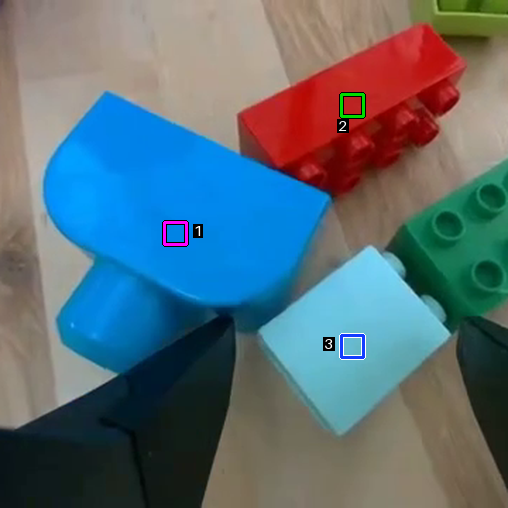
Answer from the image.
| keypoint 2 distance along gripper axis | 3 cm |
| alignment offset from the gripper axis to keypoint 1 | left 4 cm, up 3 cm |
